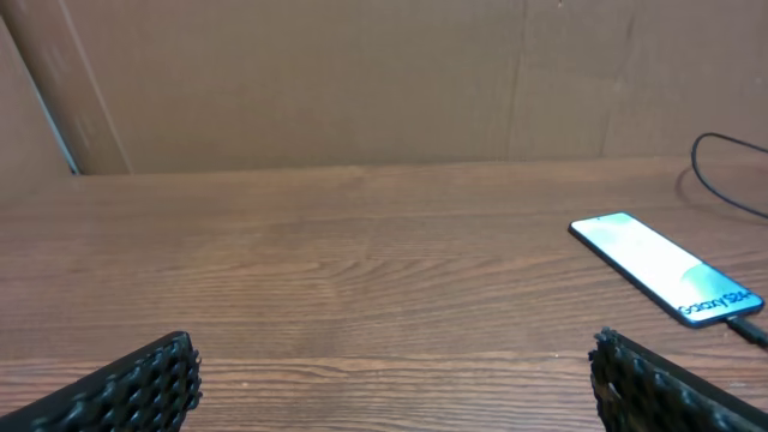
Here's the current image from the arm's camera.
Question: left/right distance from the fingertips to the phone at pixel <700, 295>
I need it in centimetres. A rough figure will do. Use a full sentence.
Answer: The lateral shift required before the jaws line up with the phone at pixel <700, 295> is 27 centimetres to the right.

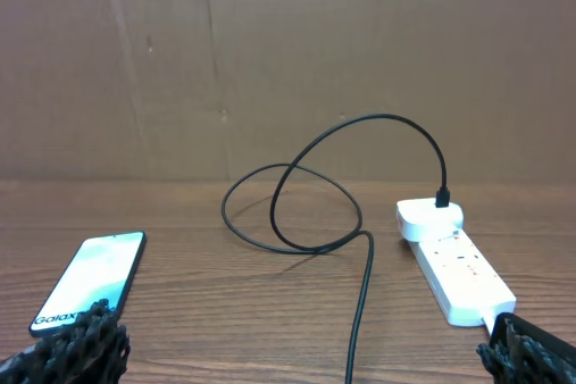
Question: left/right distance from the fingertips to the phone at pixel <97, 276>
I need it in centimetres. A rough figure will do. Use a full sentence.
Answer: The lateral shift required before the jaws line up with the phone at pixel <97, 276> is 23 centimetres to the left.

